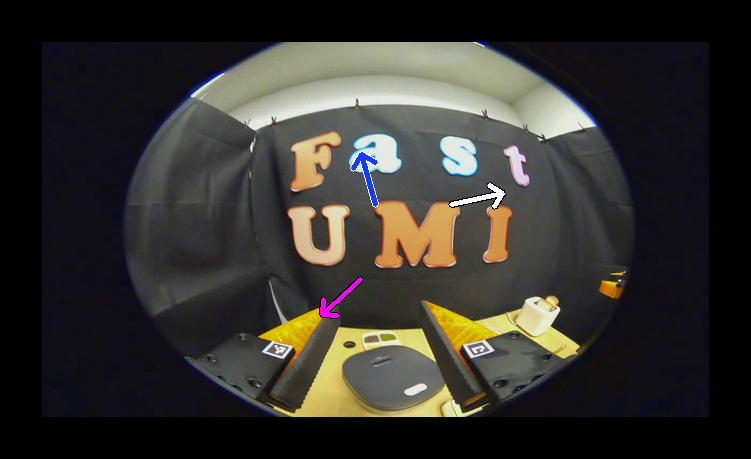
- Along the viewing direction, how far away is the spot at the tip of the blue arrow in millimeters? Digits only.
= 689
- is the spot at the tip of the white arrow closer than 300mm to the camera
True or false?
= False.
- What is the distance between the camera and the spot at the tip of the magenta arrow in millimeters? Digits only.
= 119
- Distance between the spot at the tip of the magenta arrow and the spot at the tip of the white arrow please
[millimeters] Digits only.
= 908
